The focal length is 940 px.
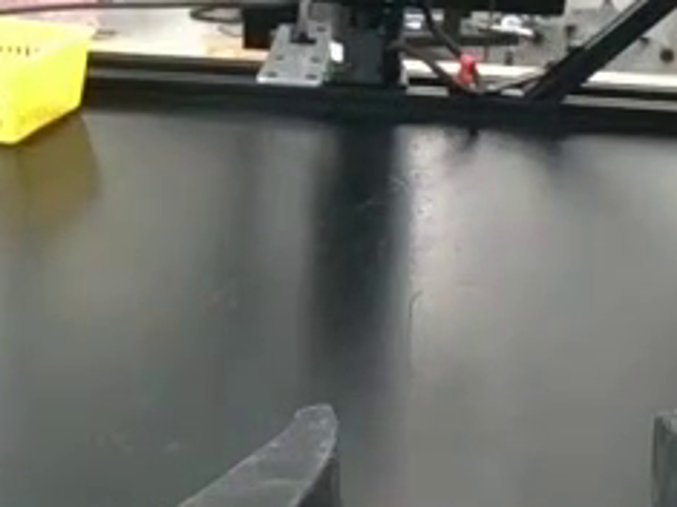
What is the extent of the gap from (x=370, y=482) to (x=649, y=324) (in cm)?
18.6

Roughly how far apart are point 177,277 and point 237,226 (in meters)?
0.067

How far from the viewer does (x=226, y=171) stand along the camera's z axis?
617mm

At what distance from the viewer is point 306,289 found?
477 mm

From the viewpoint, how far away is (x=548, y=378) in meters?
0.407

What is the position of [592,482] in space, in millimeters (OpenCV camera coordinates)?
(96, 87, 344)

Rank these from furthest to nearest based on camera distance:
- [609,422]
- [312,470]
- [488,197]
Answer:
[488,197]
[609,422]
[312,470]

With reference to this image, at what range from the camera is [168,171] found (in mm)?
613

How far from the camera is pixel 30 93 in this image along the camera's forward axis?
648mm

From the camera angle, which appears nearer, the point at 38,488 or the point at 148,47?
the point at 38,488

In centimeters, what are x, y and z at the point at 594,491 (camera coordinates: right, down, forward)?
(9.6, 8.9, 33.9)

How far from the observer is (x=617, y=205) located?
58.3 centimetres

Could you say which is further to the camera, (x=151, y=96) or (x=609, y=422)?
(x=151, y=96)

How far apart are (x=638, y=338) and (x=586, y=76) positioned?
36.3cm

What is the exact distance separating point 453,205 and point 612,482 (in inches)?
10.24

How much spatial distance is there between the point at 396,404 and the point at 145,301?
0.144 meters

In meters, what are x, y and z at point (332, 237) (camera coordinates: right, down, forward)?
(-0.002, -0.008, 0.531)

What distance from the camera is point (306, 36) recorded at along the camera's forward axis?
0.807 metres

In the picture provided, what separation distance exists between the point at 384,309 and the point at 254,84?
34.2cm

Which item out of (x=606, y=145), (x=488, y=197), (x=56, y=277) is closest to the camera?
(x=56, y=277)

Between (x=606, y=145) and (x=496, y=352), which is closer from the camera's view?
(x=496, y=352)

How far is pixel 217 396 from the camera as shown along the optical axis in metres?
0.391

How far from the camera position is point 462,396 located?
0.394 metres
